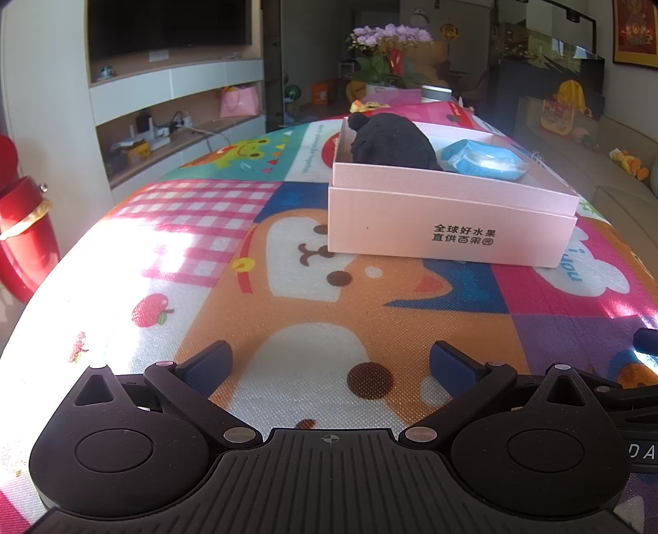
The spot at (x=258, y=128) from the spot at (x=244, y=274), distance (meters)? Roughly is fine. 2.53 m
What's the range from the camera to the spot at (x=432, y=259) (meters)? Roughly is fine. 0.22 m
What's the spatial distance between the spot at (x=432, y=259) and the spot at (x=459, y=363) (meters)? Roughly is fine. 0.13 m
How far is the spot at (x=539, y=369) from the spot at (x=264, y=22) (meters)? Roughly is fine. 3.09 m
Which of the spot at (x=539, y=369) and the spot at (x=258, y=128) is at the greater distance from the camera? The spot at (x=258, y=128)
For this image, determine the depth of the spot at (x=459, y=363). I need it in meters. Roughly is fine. 0.11 m
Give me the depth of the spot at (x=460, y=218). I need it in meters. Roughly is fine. 0.20 m
